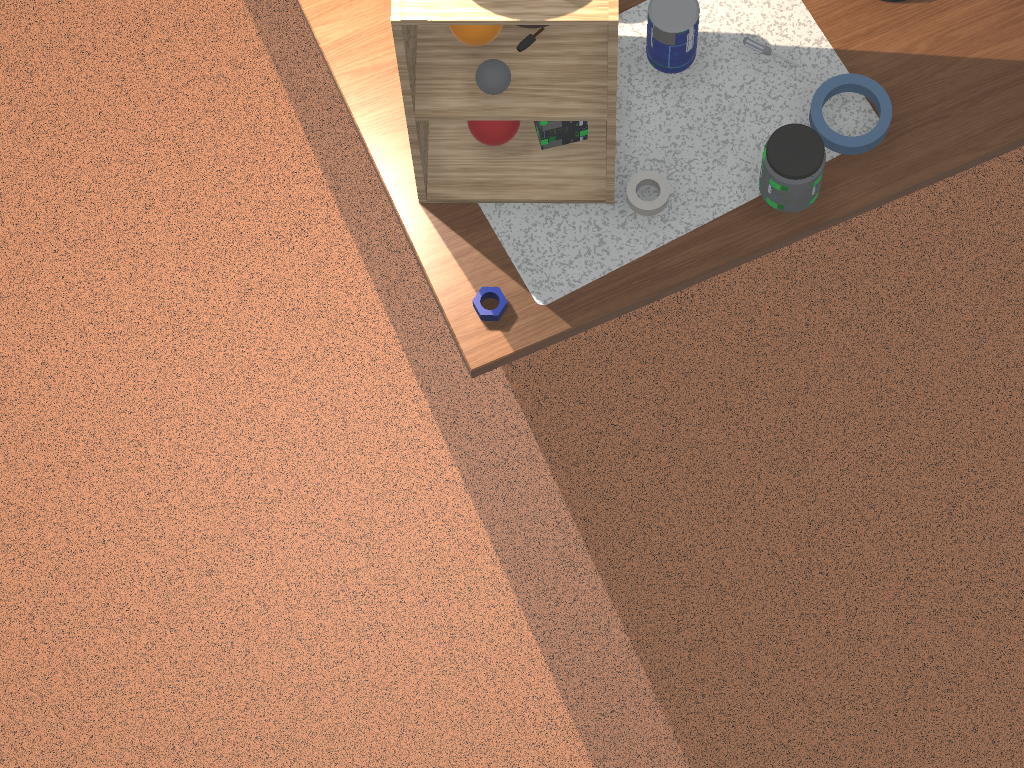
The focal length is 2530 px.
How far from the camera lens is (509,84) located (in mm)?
3024

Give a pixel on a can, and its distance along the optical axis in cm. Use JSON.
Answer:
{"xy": [672, 34], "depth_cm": 321.7}

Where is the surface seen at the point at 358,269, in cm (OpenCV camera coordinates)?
(-25.6, -19.1, 421.7)

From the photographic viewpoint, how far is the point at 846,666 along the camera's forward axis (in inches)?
156.01

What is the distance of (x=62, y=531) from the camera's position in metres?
4.076

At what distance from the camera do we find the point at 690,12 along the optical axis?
321.8 centimetres

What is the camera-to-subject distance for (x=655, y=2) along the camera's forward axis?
10.578 ft

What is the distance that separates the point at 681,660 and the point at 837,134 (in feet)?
3.444

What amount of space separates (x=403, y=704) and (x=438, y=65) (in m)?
1.270

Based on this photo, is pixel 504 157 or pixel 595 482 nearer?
pixel 504 157

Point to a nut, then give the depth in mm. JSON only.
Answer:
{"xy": [490, 294], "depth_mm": 3213}

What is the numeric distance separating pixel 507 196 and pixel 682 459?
947mm

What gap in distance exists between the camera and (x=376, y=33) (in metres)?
3.358

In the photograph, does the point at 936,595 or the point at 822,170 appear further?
the point at 936,595

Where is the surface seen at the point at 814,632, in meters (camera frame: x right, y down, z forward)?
(0.476, 0.391, 3.983)

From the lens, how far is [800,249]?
420.7 cm

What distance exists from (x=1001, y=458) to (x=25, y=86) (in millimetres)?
1765

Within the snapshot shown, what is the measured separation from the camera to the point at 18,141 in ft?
14.162

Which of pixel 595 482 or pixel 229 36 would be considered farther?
pixel 229 36
